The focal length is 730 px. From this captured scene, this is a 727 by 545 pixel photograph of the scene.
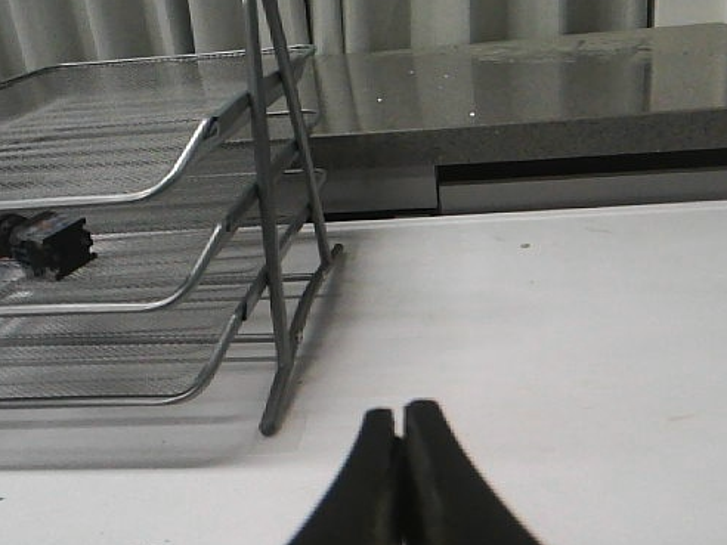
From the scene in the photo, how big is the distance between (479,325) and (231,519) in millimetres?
238

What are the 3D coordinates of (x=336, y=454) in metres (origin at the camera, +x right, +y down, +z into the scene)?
(-0.016, 0.106, 0.428)

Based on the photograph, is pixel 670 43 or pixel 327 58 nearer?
pixel 670 43

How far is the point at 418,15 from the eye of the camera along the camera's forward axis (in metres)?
1.248

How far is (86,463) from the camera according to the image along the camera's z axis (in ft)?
1.472

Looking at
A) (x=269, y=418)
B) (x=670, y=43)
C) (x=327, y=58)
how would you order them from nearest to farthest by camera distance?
(x=269, y=418) < (x=670, y=43) < (x=327, y=58)

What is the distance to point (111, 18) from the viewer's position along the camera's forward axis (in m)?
1.298

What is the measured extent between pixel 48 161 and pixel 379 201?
13.86 inches

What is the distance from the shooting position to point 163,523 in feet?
1.294

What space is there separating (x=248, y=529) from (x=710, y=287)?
0.392 metres

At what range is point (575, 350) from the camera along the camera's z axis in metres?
0.498

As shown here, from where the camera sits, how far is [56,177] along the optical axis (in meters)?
0.439

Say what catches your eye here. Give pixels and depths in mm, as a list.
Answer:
- rack (104, 148): 497 mm
- button (31, 242): 448 mm

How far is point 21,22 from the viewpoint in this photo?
130.1 cm

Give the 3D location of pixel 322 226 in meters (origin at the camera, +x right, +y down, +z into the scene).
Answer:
(-0.035, -0.040, 0.631)

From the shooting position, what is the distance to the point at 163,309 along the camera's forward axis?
15.66 inches

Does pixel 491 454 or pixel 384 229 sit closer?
pixel 491 454

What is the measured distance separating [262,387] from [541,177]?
15.49 inches
